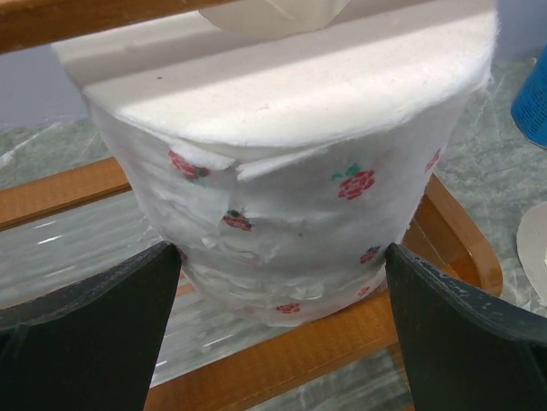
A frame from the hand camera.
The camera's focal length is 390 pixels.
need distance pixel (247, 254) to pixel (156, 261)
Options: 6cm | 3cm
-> 3cm
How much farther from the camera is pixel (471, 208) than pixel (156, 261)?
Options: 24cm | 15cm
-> 24cm
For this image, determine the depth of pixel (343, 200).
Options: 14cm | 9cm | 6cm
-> 9cm
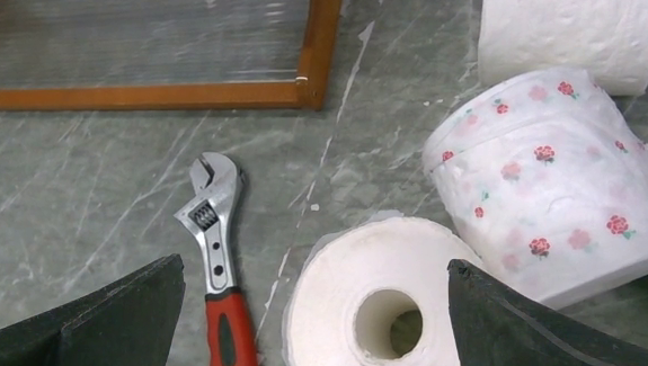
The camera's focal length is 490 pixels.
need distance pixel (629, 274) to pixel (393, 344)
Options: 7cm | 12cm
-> 12cm
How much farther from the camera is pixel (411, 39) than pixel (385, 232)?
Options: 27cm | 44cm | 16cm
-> 16cm
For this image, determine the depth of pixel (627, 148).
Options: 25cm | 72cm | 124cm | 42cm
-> 25cm
